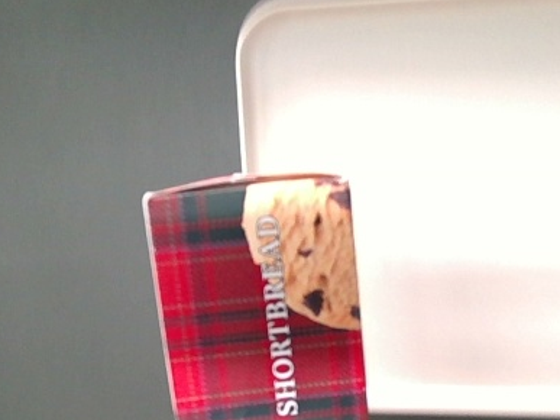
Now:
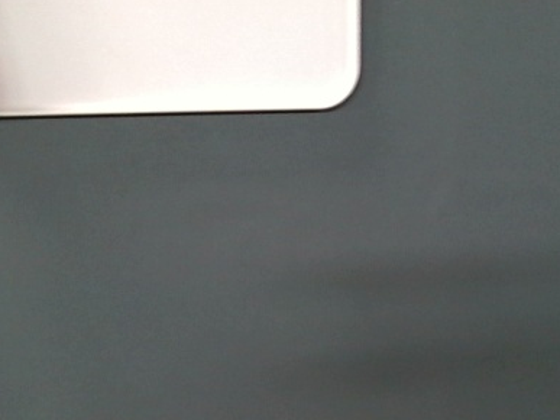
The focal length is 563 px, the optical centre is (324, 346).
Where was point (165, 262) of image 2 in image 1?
out of view
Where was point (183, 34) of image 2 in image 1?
[556, 296]
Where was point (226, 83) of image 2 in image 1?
out of view
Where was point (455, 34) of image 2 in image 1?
out of view
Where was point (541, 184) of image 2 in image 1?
out of view
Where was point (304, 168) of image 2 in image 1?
out of view
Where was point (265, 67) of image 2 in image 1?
out of view
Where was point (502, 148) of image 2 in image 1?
out of view
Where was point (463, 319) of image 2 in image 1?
out of view
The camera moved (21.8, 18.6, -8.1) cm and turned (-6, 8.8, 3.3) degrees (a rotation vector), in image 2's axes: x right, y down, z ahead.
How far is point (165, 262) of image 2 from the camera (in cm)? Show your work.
In image 1: out of view, so can't triangulate
Depth by eye ≈ 56.2 cm
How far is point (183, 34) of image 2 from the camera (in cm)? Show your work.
In image 1: (556, 296)
Lens distortion: small
With the camera's turn undone = (556, 296) rotated by (6, -8.8, -3.3) degrees = (458, 229)
Parallax in x = 458 − 183 = 275 px
Pixels from centre = 458 − 324 = 134 px
Depth = (focal length × move right − pixels from centre × move ahead) / parallax = (563 × 21.8 − 134 × (-8.1)) / 275 = (12273.4 − (-1085.4)) / 275 = 13358.8 / 275 = 48.6 cm
